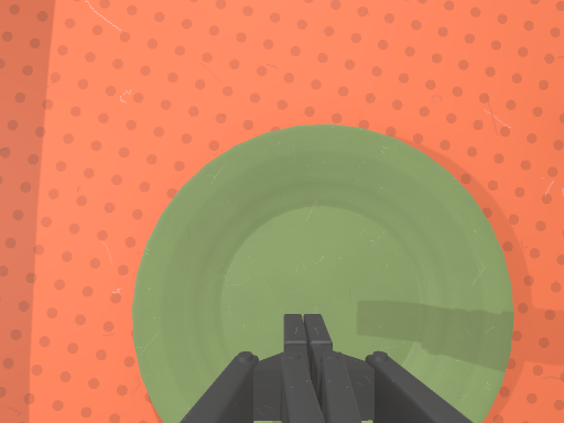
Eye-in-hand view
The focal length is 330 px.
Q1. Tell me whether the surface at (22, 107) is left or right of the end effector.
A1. left

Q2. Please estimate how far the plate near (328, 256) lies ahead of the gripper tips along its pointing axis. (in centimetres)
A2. 3.8 centimetres

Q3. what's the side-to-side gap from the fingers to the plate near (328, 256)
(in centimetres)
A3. right 1.7 centimetres

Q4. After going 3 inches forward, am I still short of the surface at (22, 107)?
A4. no

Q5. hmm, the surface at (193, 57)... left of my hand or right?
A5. left

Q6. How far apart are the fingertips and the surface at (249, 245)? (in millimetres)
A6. 59 millimetres

